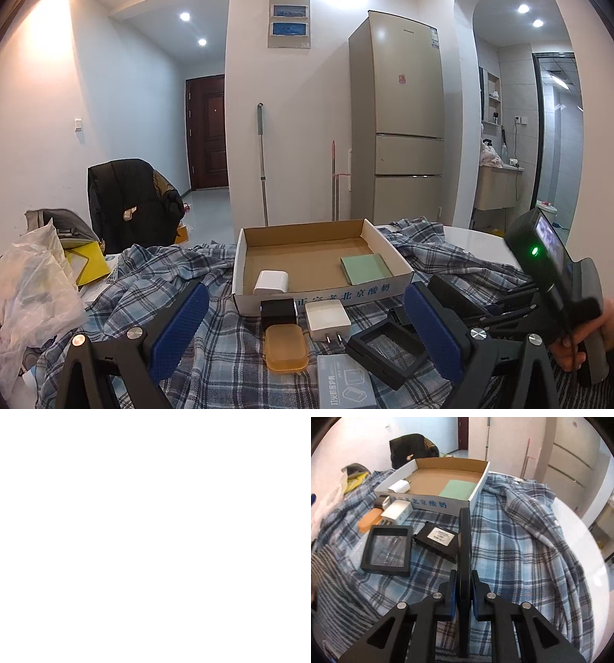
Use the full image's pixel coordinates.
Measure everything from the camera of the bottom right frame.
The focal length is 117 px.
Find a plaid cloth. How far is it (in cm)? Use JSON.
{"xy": [519, 540], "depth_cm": 16.4}
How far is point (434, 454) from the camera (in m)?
1.04
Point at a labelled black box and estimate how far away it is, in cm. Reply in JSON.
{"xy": [440, 538], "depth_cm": 14.5}
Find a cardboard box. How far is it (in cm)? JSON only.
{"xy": [443, 476], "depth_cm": 26.9}
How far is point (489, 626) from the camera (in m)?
0.10
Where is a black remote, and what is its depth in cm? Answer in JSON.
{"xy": [464, 534], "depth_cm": 11.7}
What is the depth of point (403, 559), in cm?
14.6
